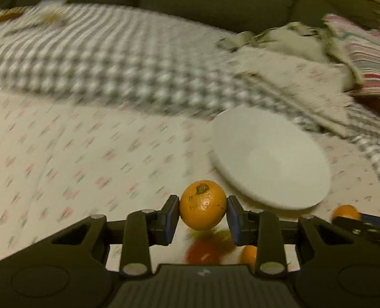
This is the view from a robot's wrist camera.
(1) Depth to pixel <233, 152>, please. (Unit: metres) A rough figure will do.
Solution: That's 0.35 metres.
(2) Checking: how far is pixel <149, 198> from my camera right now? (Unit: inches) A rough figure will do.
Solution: The depth is 11 inches.
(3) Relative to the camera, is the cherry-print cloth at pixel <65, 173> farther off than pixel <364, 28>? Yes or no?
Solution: No
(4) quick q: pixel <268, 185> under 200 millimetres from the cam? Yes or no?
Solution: No
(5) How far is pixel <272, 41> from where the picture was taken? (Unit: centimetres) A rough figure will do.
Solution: It's 65 centimetres away.
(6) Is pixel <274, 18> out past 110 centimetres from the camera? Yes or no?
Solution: No
